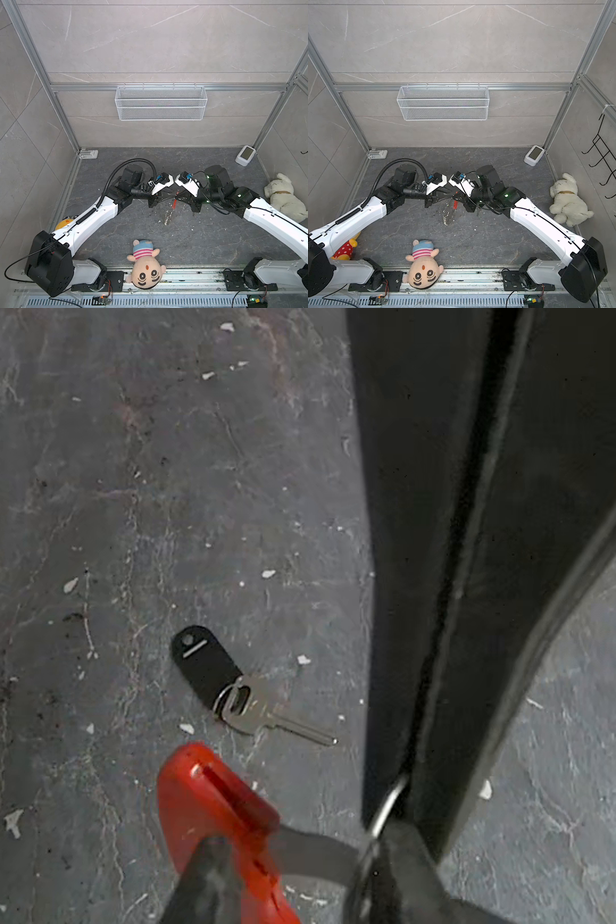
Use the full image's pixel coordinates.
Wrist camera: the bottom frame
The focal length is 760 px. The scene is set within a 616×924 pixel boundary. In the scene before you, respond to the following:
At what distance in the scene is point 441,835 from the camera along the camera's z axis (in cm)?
10.2

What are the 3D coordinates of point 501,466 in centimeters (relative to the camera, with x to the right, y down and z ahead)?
(2.1, -1.6, 8.3)

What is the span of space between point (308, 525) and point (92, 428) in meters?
0.15

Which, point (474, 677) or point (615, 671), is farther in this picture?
point (615, 671)

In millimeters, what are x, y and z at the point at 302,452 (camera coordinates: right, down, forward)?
(-3, -94, 449)

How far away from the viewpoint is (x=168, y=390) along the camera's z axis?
0.48m

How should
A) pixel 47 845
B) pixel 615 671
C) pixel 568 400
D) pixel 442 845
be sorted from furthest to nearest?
pixel 615 671
pixel 47 845
pixel 442 845
pixel 568 400

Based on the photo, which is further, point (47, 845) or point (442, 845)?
point (47, 845)

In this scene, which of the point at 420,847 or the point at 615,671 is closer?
the point at 420,847

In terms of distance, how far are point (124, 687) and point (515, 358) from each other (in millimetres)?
327

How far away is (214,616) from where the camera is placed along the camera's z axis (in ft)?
1.30

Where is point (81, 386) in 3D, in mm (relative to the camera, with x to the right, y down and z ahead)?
(-149, -143, 484)

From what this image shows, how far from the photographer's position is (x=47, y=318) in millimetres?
521

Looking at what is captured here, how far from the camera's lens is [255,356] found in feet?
1.61

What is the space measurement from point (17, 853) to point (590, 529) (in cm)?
32.2

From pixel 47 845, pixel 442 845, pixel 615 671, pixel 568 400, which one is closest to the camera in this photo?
pixel 568 400

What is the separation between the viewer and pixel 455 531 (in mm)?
89

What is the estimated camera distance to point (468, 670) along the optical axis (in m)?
0.09

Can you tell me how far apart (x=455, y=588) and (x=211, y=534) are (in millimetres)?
341

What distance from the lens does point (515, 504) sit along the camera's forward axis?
8.3cm

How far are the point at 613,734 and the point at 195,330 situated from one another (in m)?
0.35

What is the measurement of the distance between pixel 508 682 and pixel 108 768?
0.30 meters

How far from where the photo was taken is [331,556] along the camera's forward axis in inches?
16.22
